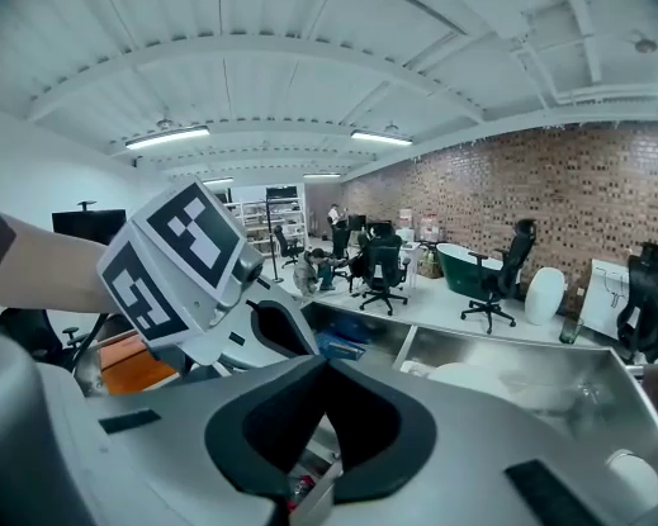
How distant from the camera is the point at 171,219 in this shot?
0.086 meters

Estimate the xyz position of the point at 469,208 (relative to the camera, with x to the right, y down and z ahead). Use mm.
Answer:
(2334, -909, 2692)

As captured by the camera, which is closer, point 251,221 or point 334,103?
point 334,103

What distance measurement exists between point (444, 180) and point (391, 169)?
150.2 cm

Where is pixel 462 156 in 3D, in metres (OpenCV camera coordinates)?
(2.233, -1.796, 2.587)

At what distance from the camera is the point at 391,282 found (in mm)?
2196

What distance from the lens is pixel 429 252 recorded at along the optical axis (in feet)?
10.735

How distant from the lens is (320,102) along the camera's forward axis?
2203 millimetres

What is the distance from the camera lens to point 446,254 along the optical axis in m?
2.631

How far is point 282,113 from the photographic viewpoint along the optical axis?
95.34 inches

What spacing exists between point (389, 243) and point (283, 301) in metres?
2.007

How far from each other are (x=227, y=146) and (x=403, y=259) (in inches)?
157.95

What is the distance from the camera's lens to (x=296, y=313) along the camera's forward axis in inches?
8.14

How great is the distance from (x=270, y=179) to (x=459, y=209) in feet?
14.030

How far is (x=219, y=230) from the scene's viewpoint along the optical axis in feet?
0.399

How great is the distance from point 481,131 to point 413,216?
2069 millimetres

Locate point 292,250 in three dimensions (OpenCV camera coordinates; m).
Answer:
(-0.940, -0.324, 4.823)

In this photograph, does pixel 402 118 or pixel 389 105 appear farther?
pixel 402 118

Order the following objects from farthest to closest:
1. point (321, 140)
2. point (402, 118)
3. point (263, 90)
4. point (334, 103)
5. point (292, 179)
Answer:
point (292, 179), point (321, 140), point (402, 118), point (334, 103), point (263, 90)

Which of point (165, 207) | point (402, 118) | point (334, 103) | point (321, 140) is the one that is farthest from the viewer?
point (321, 140)

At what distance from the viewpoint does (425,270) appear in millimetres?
3351

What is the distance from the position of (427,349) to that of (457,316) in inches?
92.11

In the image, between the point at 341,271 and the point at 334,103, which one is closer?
the point at 334,103
